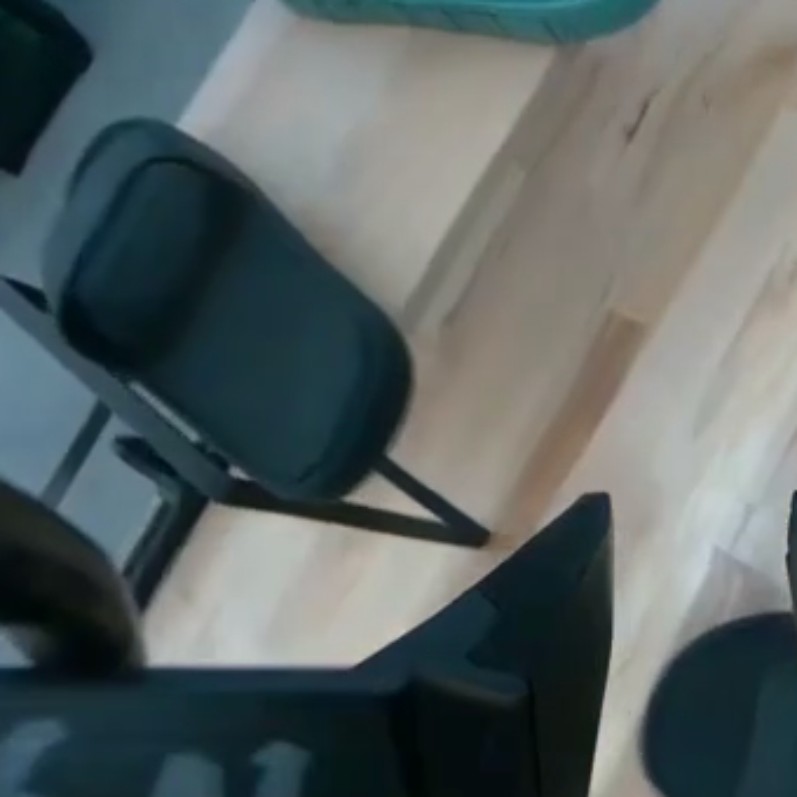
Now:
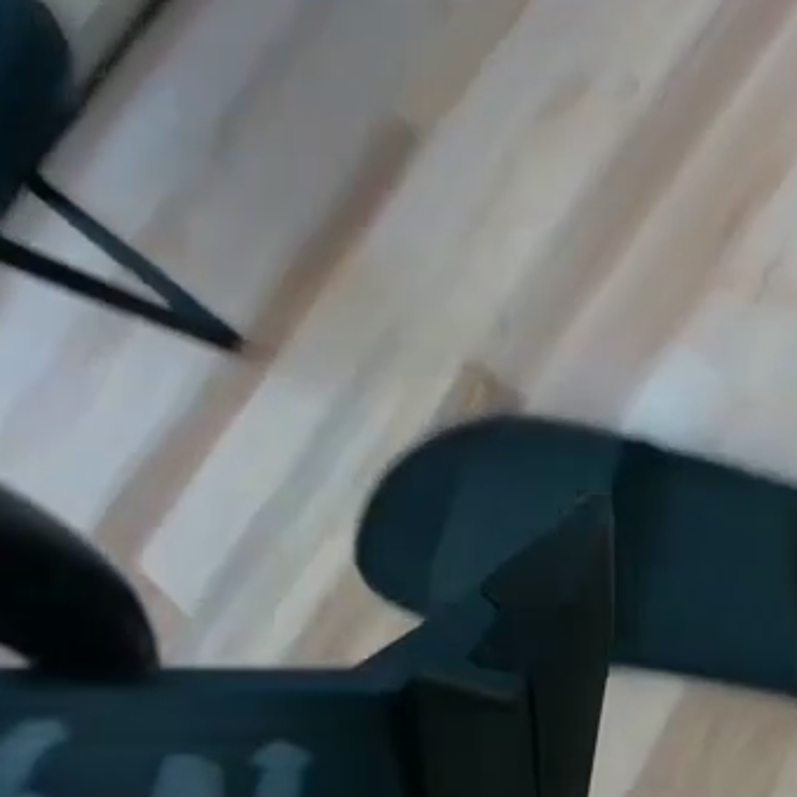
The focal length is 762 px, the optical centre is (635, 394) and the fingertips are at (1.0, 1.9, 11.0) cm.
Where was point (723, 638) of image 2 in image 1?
out of view
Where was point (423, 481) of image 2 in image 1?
[705, 687]
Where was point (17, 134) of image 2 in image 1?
[378, 428]
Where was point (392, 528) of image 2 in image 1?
[677, 738]
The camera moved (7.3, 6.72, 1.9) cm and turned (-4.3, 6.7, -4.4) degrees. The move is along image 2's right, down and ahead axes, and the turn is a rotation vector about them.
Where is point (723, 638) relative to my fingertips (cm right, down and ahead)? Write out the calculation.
In image 1: out of view, so can't triangulate
Depth: about 28.4 cm
Right of the camera = (x - centre x) * depth / focal length = (723 - 635) * 28.4 / 762 = 3.3 cm
Down from the camera = (y - centre y) * depth / focal length = (638 - 394) * 28.4 / 762 = 9.1 cm
Offset = (right, down, depth) - fingertips = (3.3, 9.1, 28.4) - (1.0, 1.9, 11.0) = (2.3, 7.2, 17.4) cm
If I closed now, would that point be between the fingertips? no
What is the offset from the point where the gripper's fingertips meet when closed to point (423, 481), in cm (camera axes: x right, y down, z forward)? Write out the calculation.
In image 1: (705, 687)
Lens distortion: small
Without the rotation = (705, 687) rotated by (4.3, -6.7, 4.4) degrees = (595, 623)
Parallax in x = 595 - 423 = 172 px
Pixels from centre = 595 - 635 = -40 px
Depth = (focal length * move right - pixels from centre * move ahead) / parallax = (762 * 7.3 - (-40) * 1.9) / 172 = (5562.6 - (-76)) / 172 = 5638.6 / 172 = 32.8 cm
Right of the camera = (x - centre x) * depth / focal length = (423 - 635) * 32.8 / 762 = -9.1 cm
Down from the camera = (y - centre y) * depth / focal length = (481 - 394) * 32.8 / 762 = 3.7 cm
Offset = (right, down, depth) - fingertips = (-9.1, 3.7, 32.8) - (1.0, 1.9, 11.0) = (-10.1, 1.8, 21.8) cm
If I closed now, would that point be between the fingertips? no
